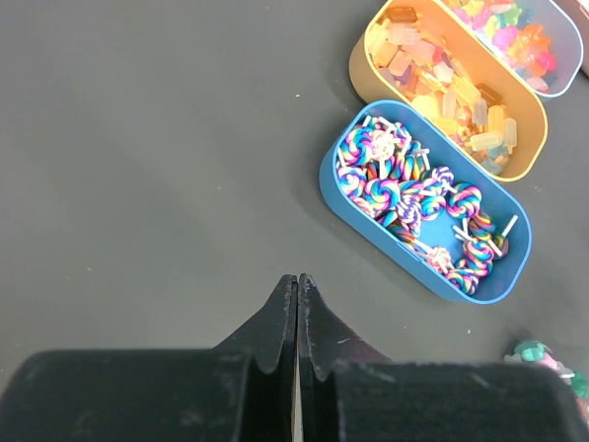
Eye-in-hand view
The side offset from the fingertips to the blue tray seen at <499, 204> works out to one hundred seventy-nine millimetres right.
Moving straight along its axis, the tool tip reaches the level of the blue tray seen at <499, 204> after one hundred sixty-one millimetres.
